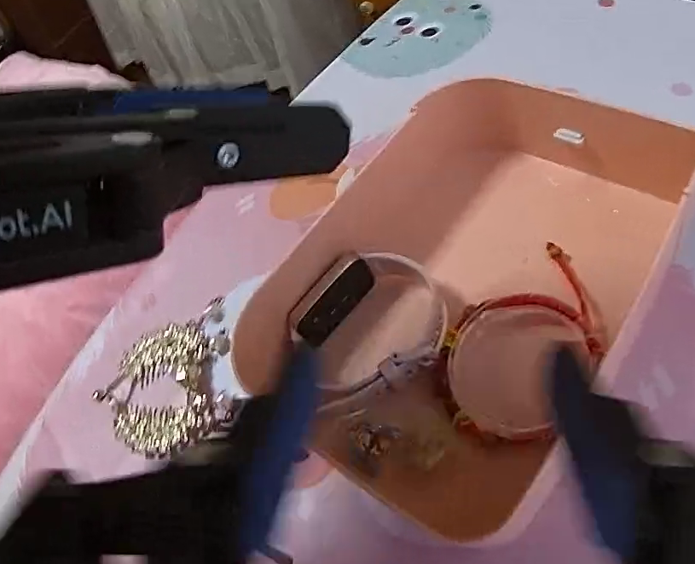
pixel 411,26 camera range ... 36.8 cm
lens-to-pixel 425,198 distance ... 24.7 cm
pixel 454,402 depth estimate ... 19.4 cm
depth gap pixel 160,22 vs pixel 608,88 ... 125.7 cm
distance camera to pixel 562,551 ... 15.5 cm
straight-line distance pixel 608,88 to pixel 79,379 ... 36.5 cm
